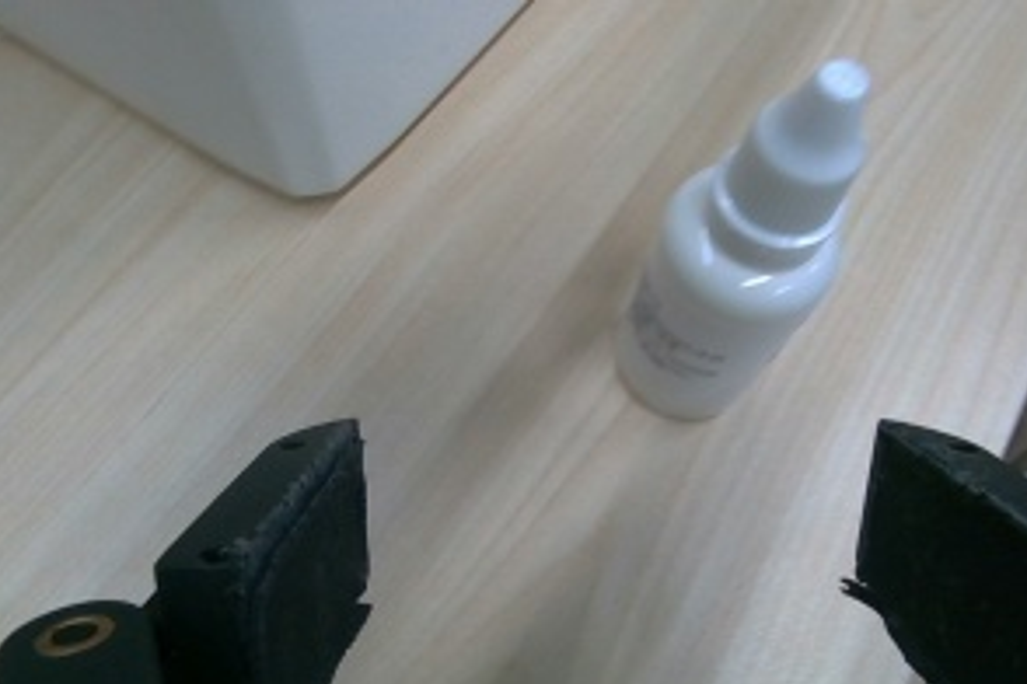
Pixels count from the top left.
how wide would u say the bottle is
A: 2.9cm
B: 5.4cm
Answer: A
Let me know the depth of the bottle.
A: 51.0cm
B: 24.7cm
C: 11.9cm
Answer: C
